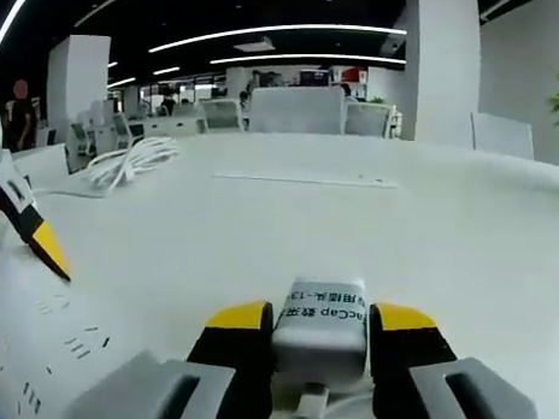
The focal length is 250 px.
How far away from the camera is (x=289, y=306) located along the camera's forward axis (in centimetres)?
9.8

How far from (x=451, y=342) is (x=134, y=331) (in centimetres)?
17.7

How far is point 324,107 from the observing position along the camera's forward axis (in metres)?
1.095

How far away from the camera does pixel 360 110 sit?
2.026 meters

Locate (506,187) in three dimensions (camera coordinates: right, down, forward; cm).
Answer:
(41.9, -3.6, 33.5)

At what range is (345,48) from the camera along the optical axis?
13.854 feet

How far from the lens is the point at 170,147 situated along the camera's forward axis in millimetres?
517

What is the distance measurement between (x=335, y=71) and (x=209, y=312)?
17.382ft

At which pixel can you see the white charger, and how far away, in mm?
(321,319), 88 mm

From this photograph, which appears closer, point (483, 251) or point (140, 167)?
point (483, 251)

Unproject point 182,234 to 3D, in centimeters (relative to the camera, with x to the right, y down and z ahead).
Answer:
(-9.3, 2.4, 23.0)

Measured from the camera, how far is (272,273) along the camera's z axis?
0.175 meters

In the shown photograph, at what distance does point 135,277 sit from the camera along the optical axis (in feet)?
0.546

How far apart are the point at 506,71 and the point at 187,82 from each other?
5615 millimetres

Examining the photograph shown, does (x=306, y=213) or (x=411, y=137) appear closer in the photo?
(x=306, y=213)

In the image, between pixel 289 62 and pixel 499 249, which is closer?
pixel 499 249

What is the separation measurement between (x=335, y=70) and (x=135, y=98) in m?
4.413

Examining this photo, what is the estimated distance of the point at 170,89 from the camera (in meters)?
4.780
